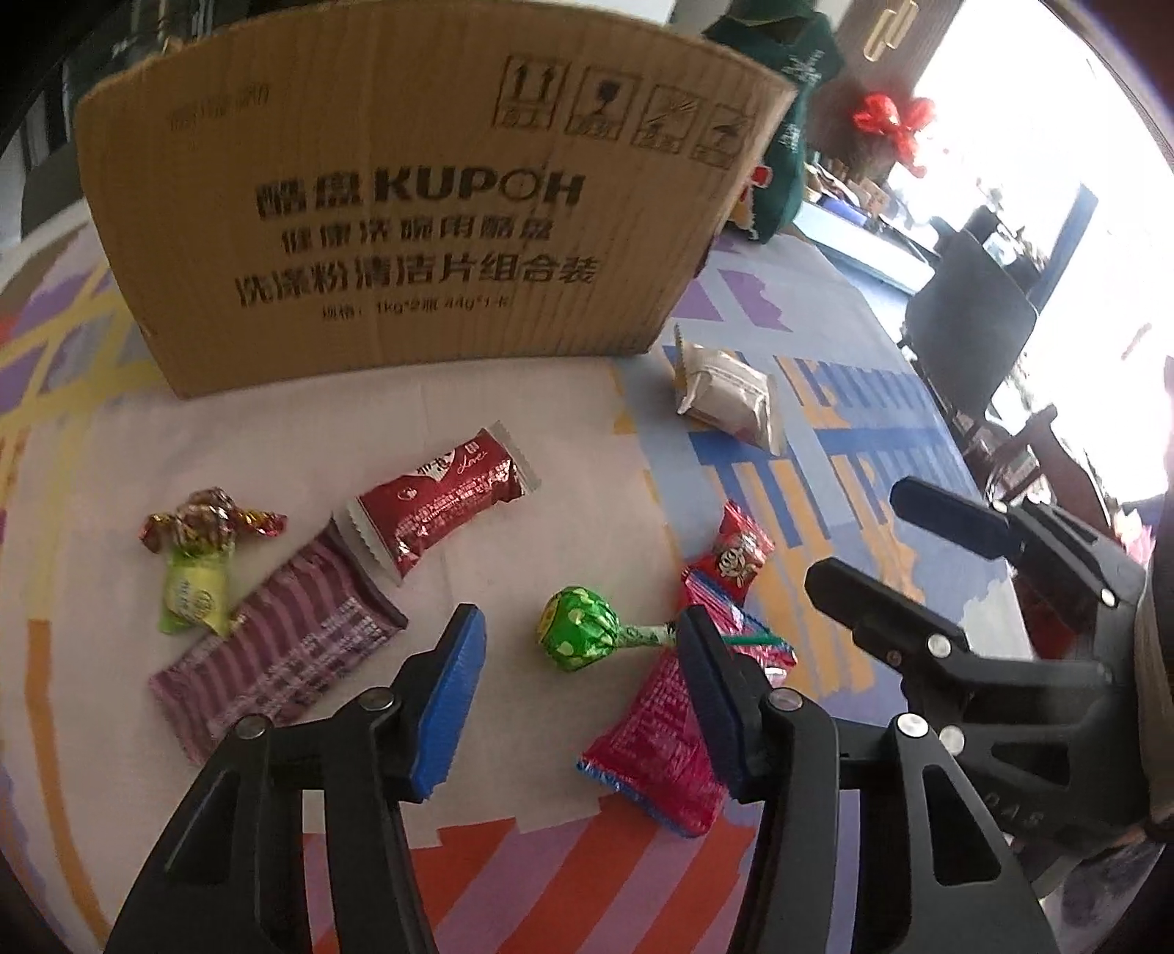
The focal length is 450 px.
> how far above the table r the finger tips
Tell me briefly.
The tips are 2.0 cm up.
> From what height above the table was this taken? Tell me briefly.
It's 14.8 cm up.
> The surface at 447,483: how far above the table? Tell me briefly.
It's 1.8 cm up.
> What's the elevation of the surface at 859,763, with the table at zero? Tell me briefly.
It's 8.8 cm up.
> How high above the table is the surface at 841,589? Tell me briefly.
It's 5.7 cm up.
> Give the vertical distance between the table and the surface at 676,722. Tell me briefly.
Its height is 1.6 cm.
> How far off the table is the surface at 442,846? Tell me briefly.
It's 0.0 cm up.
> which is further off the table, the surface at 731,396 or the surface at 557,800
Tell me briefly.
It's the surface at 731,396.
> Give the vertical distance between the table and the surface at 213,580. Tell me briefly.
It's 1.8 cm up.
